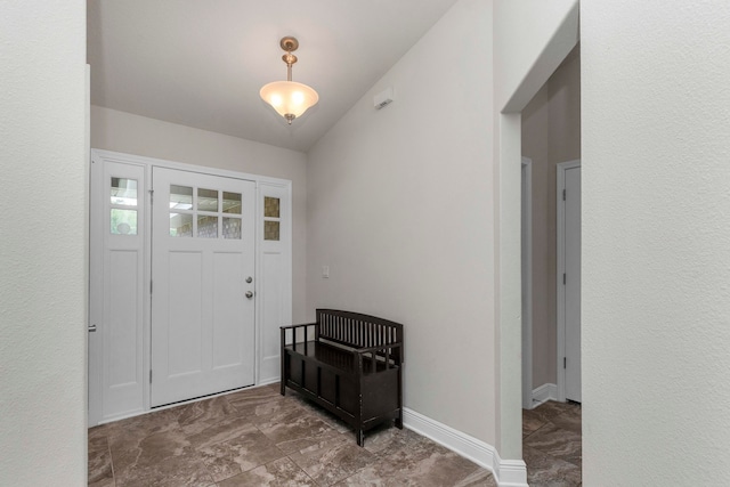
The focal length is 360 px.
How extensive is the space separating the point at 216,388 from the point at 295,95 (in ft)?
8.85

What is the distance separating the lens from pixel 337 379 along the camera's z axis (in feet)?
8.56

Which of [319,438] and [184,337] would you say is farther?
[184,337]

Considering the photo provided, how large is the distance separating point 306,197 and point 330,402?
219cm

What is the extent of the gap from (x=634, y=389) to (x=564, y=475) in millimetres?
1609

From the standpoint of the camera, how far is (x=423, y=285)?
252 cm

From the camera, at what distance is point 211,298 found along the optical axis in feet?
10.9

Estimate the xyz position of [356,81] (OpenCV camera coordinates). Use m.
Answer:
(-0.07, -1.34, 2.96)

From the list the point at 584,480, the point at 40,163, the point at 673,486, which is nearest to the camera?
the point at 673,486

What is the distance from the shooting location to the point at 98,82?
103 inches

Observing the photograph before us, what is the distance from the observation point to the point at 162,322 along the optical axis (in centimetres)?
308

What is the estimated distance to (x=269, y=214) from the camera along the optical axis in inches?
147

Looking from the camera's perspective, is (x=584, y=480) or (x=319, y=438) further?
(x=319, y=438)

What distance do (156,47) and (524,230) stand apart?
9.99 feet

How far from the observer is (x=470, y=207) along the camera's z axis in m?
2.19

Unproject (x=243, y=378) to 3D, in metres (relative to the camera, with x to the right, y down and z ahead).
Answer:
(-1.18, 1.30, 3.47)

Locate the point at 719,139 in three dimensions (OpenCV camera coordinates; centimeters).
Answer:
(63, -18, 63)

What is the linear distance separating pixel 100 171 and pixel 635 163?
340 centimetres

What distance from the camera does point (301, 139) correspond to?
3734 mm

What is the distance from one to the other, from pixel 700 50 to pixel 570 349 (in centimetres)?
288

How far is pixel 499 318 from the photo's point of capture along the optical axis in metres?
1.94

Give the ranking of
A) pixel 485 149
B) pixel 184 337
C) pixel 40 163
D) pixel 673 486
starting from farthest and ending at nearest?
pixel 184 337
pixel 485 149
pixel 40 163
pixel 673 486

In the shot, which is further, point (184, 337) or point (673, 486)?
point (184, 337)
